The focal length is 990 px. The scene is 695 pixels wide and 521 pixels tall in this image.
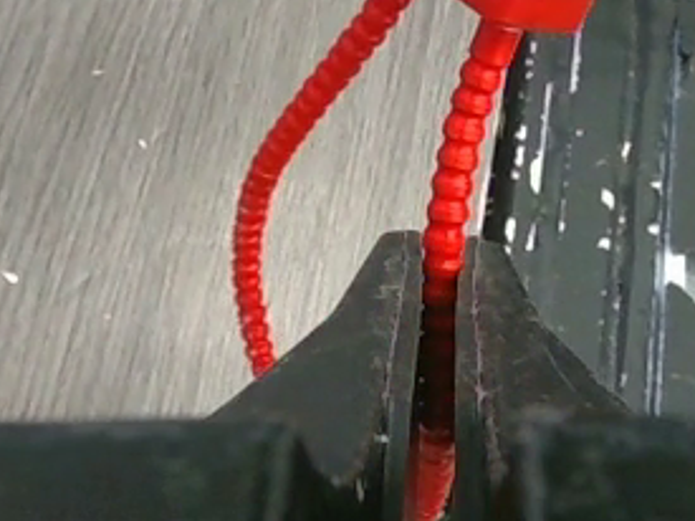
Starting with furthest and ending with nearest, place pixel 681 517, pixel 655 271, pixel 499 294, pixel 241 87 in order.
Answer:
1. pixel 655 271
2. pixel 241 87
3. pixel 499 294
4. pixel 681 517

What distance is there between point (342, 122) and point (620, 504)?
275mm

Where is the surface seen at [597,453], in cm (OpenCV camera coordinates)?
(0.9, 0.7, 3.4)

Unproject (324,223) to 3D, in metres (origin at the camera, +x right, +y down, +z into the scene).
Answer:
(-0.006, -0.011, 0.295)

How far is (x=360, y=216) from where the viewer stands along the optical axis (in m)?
0.299

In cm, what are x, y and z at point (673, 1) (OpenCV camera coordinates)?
(12.5, -9.9, 36.3)

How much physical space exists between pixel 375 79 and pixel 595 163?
0.275 feet

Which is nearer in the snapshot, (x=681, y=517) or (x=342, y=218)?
(x=681, y=517)

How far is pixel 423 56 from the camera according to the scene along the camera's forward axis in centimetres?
31.9

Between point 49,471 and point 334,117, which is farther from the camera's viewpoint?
point 334,117

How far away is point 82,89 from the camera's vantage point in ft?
0.907

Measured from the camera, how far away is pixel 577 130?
0.335 metres

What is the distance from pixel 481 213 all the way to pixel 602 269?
0.155 feet

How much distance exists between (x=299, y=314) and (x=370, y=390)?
0.199m

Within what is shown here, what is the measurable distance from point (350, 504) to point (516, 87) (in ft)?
0.981

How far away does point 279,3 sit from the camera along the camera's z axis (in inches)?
11.96

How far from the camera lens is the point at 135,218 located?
27.5 cm

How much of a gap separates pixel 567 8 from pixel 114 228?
18.3 cm

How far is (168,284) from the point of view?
0.274m

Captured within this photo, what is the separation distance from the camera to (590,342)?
0.319 metres

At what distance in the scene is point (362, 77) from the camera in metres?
0.309

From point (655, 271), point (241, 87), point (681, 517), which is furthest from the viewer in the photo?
point (655, 271)
